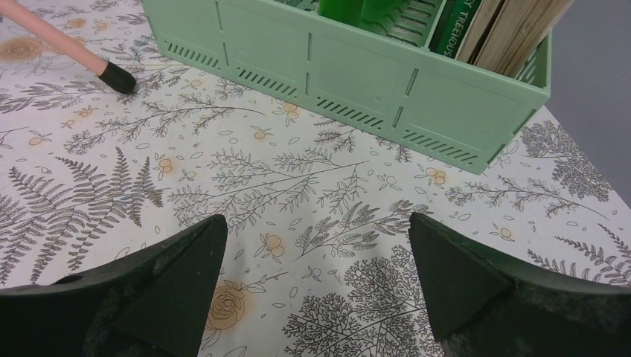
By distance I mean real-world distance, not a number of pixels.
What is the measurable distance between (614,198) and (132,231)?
38.2cm

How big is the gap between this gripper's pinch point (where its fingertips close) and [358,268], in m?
0.086

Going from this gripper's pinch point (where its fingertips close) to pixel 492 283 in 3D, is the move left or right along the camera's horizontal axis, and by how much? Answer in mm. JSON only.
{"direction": "right", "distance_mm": 43}

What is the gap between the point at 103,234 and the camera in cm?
21.8

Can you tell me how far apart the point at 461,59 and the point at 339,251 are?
0.195 meters

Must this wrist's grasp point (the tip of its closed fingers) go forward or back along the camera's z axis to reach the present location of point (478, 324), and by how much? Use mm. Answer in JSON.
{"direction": "back", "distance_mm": 64}

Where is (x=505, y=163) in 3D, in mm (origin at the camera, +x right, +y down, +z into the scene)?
(164, -17, 280)

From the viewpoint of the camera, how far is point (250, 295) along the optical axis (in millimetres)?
204

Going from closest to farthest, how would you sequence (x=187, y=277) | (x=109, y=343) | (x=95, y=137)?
(x=109, y=343)
(x=187, y=277)
(x=95, y=137)

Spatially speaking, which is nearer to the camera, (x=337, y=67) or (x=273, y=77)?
(x=337, y=67)

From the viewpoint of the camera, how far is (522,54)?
0.249 meters

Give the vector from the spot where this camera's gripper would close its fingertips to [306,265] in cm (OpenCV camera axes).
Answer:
(-0.8, 3.8, 6.8)

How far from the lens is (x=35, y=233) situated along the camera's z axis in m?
0.214

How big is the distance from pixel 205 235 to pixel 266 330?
0.101 metres

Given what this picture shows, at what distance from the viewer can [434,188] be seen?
0.260 metres

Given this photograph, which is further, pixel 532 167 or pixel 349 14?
pixel 532 167

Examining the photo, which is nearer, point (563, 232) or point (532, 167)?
point (563, 232)

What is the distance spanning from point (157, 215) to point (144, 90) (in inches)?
5.25

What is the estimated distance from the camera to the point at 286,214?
0.237 metres

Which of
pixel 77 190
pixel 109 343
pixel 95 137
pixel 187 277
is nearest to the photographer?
pixel 109 343

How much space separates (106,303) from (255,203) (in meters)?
0.173

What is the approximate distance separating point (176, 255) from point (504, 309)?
0.296 feet

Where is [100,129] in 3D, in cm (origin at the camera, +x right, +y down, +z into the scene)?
(-18.2, -4.4, 26.5)

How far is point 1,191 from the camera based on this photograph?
0.228 metres

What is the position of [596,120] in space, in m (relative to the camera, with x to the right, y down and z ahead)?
(0.269, -0.060, 0.308)

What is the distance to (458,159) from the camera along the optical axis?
0.266 metres

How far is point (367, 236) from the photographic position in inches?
9.15
